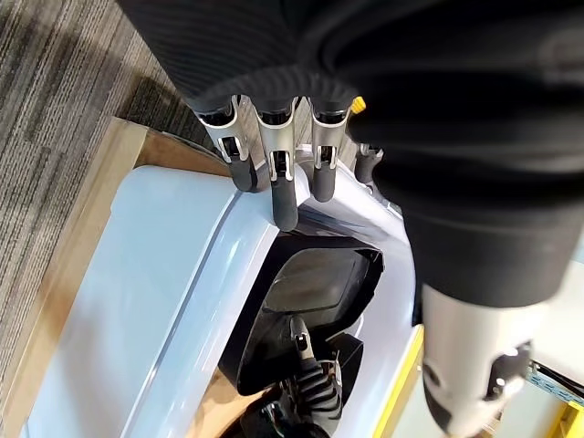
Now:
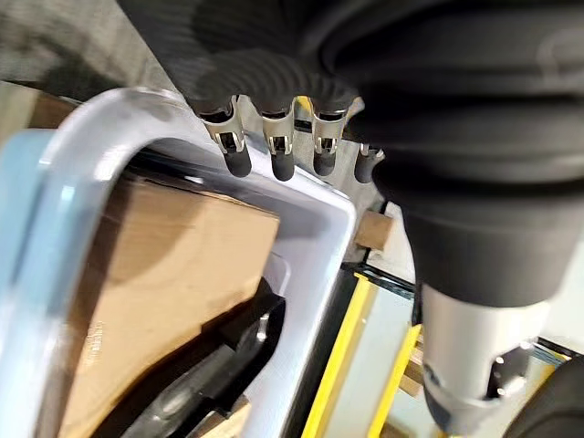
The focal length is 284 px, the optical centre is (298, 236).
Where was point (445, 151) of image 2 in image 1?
on the gripper
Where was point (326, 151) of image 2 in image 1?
moved
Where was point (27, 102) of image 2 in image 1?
[138, 138]
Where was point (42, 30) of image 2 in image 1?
[149, 72]
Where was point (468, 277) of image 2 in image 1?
on the gripper
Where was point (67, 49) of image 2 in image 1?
[169, 90]
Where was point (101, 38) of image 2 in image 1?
hidden
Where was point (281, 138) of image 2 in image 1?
moved
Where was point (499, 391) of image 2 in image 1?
on the gripper
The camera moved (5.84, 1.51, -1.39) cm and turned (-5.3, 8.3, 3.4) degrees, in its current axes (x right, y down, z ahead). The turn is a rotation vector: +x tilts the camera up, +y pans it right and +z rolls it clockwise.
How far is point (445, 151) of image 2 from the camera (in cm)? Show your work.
Same point in image 1: it moves with the camera, so can't triangulate
Depth ≈ 4.9 cm
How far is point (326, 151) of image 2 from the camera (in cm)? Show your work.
Same point in image 1: it moved, so can't triangulate
Depth ≈ 15.2 cm
